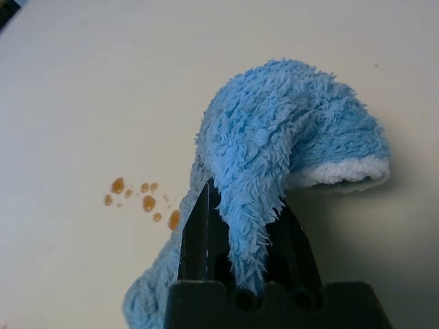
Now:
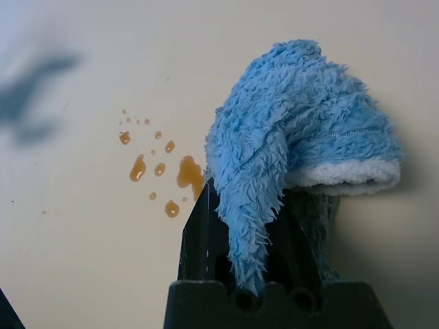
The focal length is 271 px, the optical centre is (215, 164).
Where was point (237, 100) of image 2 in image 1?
moved
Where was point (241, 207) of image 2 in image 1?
moved
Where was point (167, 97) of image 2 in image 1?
[50, 289]
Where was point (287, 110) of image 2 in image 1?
moved
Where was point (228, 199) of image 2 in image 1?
moved
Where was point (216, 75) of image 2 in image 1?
[90, 263]
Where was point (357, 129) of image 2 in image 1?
moved
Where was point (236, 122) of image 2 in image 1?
moved
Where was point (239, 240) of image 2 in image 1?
moved
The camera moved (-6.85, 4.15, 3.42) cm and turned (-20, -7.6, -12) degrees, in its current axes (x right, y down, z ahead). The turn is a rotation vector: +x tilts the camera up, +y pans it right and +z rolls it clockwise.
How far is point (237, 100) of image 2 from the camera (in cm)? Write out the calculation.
Match in image 1: it moved, so can't triangulate
Depth by eye ~ 10.6 cm
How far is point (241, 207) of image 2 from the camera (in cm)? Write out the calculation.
Match in image 1: it moved, so can't triangulate
Depth by eye ~ 8.3 cm
